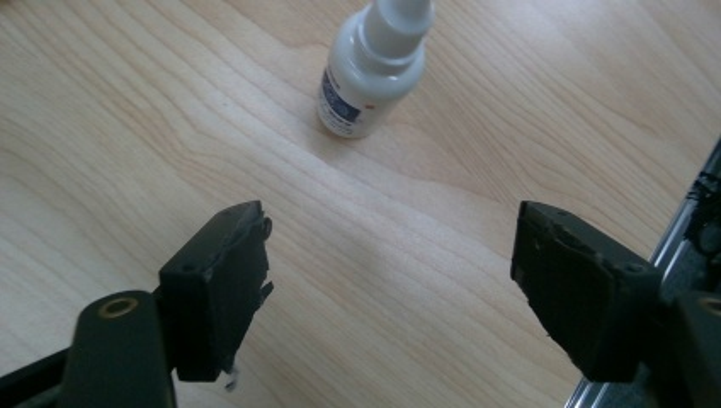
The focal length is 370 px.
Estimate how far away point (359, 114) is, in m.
0.132
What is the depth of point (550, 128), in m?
0.188
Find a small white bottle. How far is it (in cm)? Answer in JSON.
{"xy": [376, 58], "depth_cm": 10.6}
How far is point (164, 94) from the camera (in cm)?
14.9
